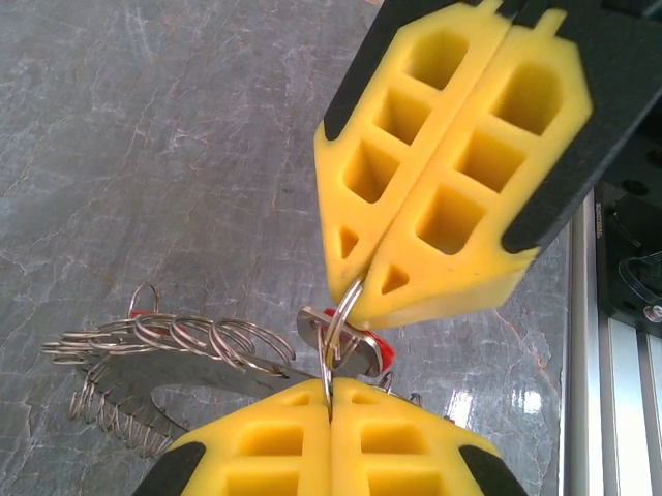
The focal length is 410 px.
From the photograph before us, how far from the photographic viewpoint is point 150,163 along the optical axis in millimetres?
311

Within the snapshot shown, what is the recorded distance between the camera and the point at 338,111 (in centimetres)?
8.5

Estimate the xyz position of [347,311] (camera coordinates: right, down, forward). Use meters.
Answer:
(0.004, 0.013, 0.083)

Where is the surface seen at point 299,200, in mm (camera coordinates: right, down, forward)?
(-21, -37, 317)

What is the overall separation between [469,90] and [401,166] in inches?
0.70

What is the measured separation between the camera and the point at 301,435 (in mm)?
71

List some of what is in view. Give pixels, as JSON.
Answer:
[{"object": "keyring", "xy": [187, 373]}]

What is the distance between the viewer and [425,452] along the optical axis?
0.213 ft

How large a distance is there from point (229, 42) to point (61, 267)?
0.290 m

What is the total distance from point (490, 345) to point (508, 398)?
0.114 feet

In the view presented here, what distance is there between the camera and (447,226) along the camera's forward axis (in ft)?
0.276

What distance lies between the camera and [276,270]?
0.913ft

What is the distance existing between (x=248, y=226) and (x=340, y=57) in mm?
255

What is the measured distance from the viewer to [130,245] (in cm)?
26.9

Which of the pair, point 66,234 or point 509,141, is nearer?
point 509,141

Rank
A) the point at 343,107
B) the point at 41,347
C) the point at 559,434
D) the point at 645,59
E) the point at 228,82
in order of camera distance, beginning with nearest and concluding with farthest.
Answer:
the point at 645,59 < the point at 343,107 < the point at 41,347 < the point at 559,434 < the point at 228,82

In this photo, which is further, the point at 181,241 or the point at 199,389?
the point at 181,241

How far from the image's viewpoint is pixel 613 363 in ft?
0.934
